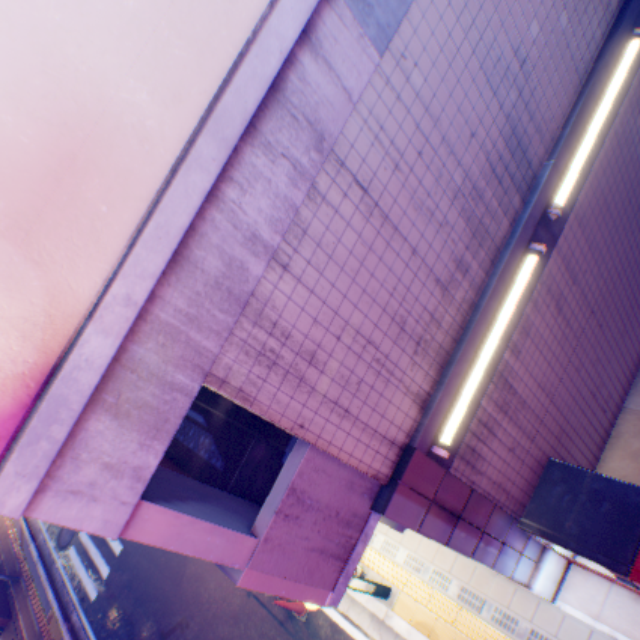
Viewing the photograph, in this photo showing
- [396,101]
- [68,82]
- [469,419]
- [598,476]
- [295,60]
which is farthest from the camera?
[598,476]

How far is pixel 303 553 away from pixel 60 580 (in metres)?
16.3

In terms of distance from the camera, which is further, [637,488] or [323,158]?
[637,488]

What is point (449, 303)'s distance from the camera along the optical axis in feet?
14.5

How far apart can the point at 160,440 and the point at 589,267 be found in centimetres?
546

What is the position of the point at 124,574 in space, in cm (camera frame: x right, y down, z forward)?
(-588, 765, 1319)

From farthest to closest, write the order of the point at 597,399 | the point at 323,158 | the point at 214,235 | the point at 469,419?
the point at 597,399, the point at 469,419, the point at 323,158, the point at 214,235

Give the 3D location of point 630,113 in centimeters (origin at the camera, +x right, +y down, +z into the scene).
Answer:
(350, -228, 613)

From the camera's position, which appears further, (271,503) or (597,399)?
(597,399)

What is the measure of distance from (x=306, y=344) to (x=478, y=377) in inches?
82.6

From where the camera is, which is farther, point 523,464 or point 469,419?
point 523,464

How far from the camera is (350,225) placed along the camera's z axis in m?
3.54

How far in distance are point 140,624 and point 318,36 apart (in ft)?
45.4

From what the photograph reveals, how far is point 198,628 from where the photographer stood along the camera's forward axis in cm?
1039

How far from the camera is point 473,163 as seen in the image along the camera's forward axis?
4.37 m

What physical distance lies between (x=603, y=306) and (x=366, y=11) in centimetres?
489

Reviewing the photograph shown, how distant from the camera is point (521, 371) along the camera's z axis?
5.42 m

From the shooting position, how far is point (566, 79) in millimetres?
5135

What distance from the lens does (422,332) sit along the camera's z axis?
4.21 metres

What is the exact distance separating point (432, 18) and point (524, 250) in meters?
2.26

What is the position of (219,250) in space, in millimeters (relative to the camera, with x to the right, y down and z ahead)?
(-600, -388, 2869)

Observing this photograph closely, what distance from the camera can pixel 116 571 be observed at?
13503 millimetres

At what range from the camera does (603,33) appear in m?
5.45
